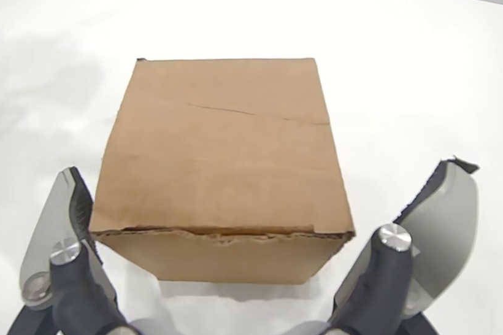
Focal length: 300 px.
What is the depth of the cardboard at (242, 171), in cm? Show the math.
Actual size: about 8.2 cm
Endpoints: (100, 171), (340, 171)
Size in pixels = 340 - 100 = 240 px
Distance from the camera = focal length * actual size / size in pixels = 300 * 8.2 / 240 = 10.2 cm
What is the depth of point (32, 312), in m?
0.08
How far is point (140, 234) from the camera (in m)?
0.10
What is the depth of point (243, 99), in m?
0.11
